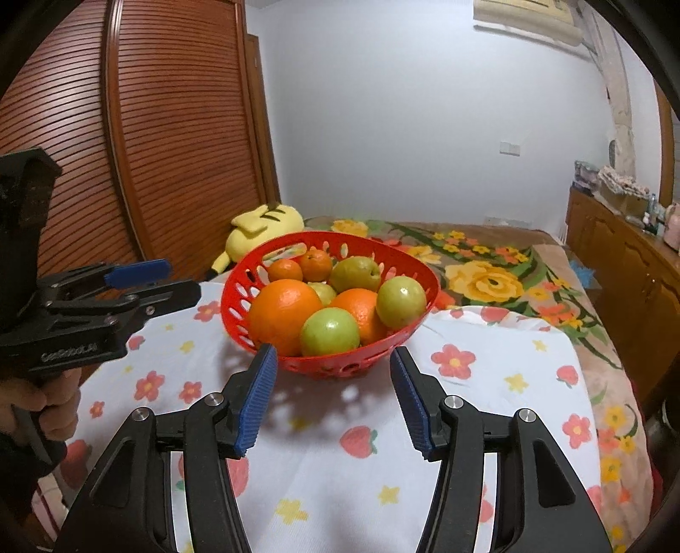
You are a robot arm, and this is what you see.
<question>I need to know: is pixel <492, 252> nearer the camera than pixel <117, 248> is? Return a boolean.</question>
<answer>False</answer>
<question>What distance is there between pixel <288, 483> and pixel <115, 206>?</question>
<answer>Around 871 mm.</answer>
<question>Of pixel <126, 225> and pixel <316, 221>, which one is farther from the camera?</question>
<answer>Pixel <316, 221>.</answer>
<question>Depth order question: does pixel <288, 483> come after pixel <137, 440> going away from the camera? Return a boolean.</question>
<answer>True</answer>
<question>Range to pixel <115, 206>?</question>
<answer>Around 586 mm.</answer>
